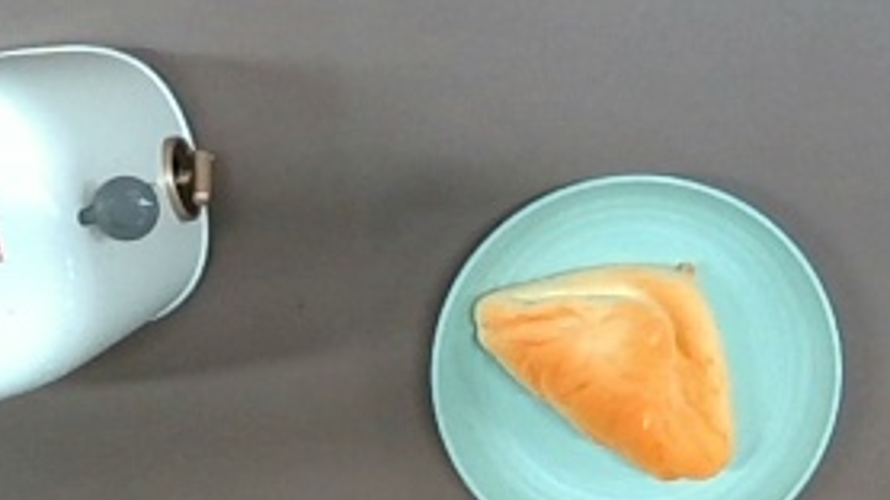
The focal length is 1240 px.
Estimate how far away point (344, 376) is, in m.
0.622
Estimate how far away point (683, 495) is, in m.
0.622
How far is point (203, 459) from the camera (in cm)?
62.8
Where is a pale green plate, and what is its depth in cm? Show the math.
Location: (552, 485)
Edge pixels: (433, 373), (840, 373)
Size in the image = 840 − 433 = 407 px
Actual size ≈ 20.0 cm
Depth = focal length × actual size ÷ size in the image = 1240 × 20.0 ÷ 407 = 60.9 cm
